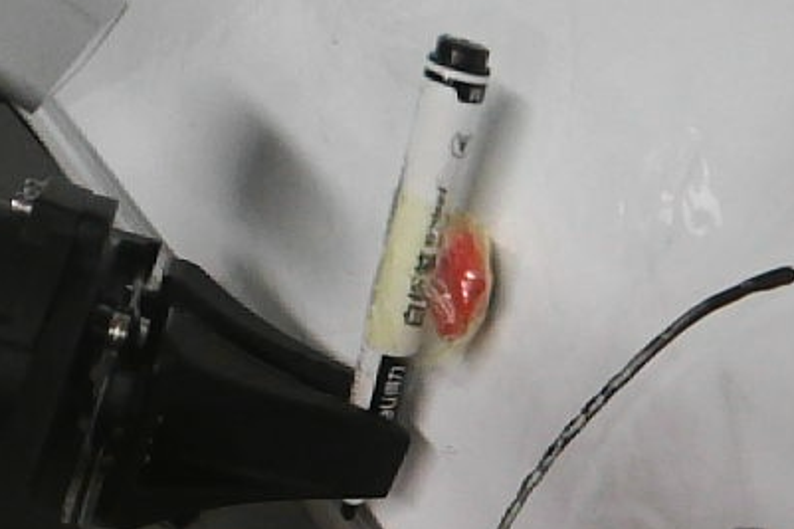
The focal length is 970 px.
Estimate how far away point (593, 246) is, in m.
0.24
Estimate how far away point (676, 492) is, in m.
0.23
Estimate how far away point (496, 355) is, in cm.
26.2
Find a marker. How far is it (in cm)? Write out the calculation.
Position in the image: (454, 76)
Edges: (378, 412), (466, 40)
Size in the image = sqrt((466 - 378)^2 + (412 - 40)^2) = 382 px
Real size ≈ 10.0 cm
Depth = focal length * real size / size in the image = 970 * 10.0 / 382 = 25.4 cm
